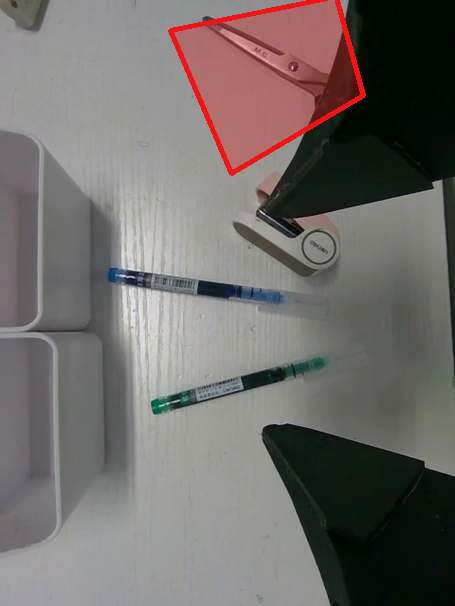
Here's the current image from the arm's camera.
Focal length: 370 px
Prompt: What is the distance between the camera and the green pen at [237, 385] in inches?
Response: about 9.2 inches

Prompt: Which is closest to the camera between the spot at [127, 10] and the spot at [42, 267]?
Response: the spot at [42, 267]

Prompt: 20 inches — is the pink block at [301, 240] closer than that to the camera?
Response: yes

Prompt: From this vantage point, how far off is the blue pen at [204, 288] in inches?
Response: about 9.3 inches

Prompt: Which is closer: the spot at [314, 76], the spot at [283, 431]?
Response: the spot at [283, 431]

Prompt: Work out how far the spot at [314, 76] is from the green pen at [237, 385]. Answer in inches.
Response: about 8.5 inches

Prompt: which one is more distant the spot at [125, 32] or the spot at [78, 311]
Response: the spot at [125, 32]

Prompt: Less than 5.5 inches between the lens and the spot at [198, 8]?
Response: no

